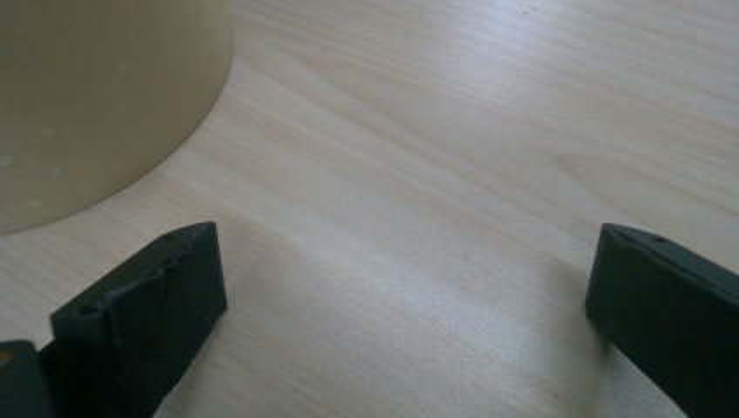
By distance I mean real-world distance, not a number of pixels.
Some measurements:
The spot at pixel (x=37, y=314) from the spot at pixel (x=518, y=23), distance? 7.5 inches
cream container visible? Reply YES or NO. YES
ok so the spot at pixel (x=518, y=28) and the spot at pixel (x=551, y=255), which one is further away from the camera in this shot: the spot at pixel (x=518, y=28)
